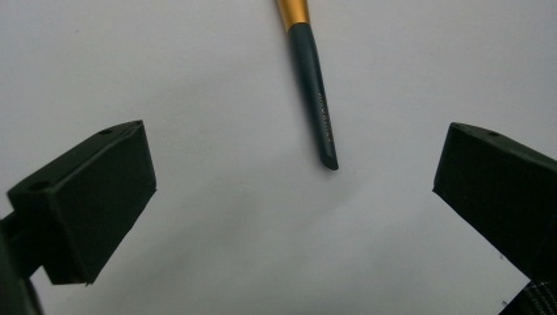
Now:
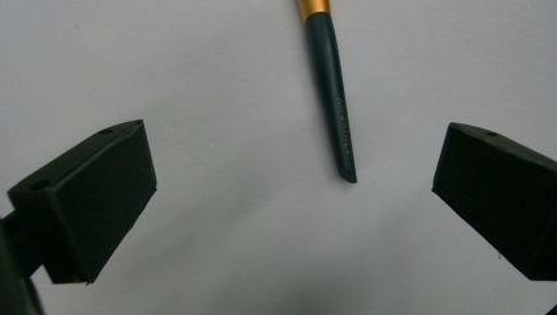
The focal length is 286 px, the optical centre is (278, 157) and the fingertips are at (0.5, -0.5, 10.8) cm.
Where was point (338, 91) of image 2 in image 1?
[319, 89]
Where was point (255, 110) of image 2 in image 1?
[243, 106]
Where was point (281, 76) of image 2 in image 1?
[267, 77]
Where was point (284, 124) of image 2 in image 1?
[270, 118]
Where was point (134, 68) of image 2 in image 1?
[130, 68]
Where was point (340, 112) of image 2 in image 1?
[321, 105]
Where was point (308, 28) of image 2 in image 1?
[291, 37]
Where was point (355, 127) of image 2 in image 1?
[335, 121]
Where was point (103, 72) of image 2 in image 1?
[99, 71]
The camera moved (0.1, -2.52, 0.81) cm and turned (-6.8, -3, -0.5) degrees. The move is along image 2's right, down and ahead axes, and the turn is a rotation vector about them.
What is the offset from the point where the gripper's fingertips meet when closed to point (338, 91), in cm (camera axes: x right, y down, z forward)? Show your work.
Same point in image 1: (319, 89)
Lens distortion: small
Corrected for the turn = (319, 89) rotated by (6.8, 3, 0.5) degrees = (337, 52)
Parallax in y = 52 - 91 = -39 px
Pixels from centre = 52 - 157 = -105 px
Depth = (focal length * move down - pixels from centre * move ahead) / parallax = (286 * (-2.52) - (-105) * 0.81) / (-39) = (-720.72 - (-85.05)) / (-39) = -635.67 / (-39) = 16.3 cm
Right of the camera = (x - centre x) * depth / focal length = (338 - 278) * 16.3 / 286 = 3.4 cm
Down from the camera = (y - centre y) * depth / focal length = (91 - 157) * 16.3 / 286 = -3.8 cm
From the fingertips = (right, down, depth) - fingertips = (3.4, -3.8, 16.3) - (0.5, -0.5, 10.8) = (2.9, -3.3, 5.5) cm
Is that point where the fingertips would close? no
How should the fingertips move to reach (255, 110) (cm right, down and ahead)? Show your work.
Same point in image 1: (243, 106)
Lens distortion: small
Corrected for the turn = (243, 106) rotated by (6.8, 3, 0.5) degrees = (258, 70)
Parallax in y = 70 - 110 = -40 px
Pixels from centre = 70 - 157 = -87 px
Depth = (focal length * move down - pixels from centre * move ahead) / parallax = (286 * (-2.52) - (-87) * 0.81) / (-40) = (-720.72 - (-70.47)) / (-40) = -650.25 / (-40) = 16.3 cm
Right of the camera = (x - centre x) * depth / focal length = (255 - 278) * 16.3 / 286 = -1.3 cm
Down from the camera = (y - centre y) * depth / focal length = (110 - 157) * 16.3 / 286 = -2.7 cm
From the fingertips = (right, down, depth) - fingertips = (-1.3, -2.7, 16.3) - (0.5, -0.5, 10.8) = (-1.8, -2.2, 5.5) cm
Is that point where the fingertips would close? no
